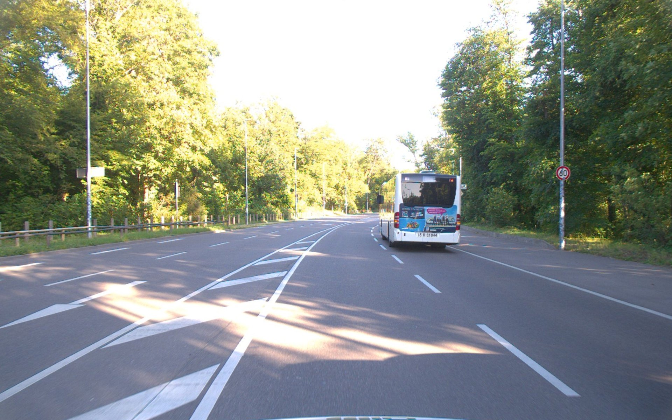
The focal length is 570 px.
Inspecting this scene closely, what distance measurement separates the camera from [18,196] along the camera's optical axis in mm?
29458

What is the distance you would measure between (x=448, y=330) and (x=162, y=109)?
1392 inches

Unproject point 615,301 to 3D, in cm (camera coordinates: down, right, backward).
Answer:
(165, 499, -1027)

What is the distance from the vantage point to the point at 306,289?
11206 millimetres

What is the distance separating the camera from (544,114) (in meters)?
29.1

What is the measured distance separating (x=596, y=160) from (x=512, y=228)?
35.7ft

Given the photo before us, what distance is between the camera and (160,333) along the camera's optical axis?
718cm

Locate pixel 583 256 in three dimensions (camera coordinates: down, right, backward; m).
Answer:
(1.78, 9.14, -21.35)

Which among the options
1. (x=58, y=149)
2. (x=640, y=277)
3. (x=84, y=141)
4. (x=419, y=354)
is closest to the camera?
(x=419, y=354)

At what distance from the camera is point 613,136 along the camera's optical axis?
21.7 m

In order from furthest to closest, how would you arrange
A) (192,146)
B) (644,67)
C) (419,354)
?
1. (192,146)
2. (644,67)
3. (419,354)

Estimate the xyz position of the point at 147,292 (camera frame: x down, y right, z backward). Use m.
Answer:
(1.56, -3.69, -10.75)

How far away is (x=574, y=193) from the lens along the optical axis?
93.4 ft

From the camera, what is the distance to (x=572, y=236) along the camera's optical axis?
102ft

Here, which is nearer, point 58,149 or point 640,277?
point 640,277

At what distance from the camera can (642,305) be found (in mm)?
9825

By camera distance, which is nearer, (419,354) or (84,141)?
(419,354)

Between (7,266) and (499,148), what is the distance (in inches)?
1320

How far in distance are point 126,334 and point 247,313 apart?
1967 mm

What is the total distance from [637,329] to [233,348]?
5.53 metres

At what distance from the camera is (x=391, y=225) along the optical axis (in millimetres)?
23162

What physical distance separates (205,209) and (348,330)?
40625mm

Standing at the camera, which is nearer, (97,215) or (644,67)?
(644,67)
